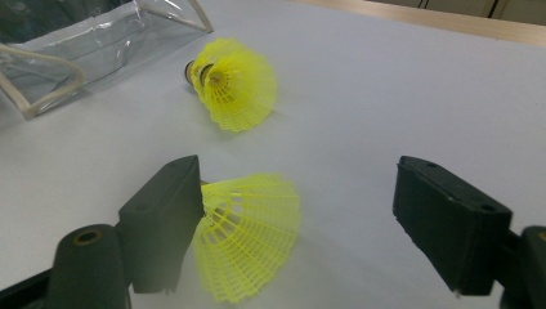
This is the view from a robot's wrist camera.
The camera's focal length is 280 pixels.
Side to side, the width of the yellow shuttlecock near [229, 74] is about 63 mm.
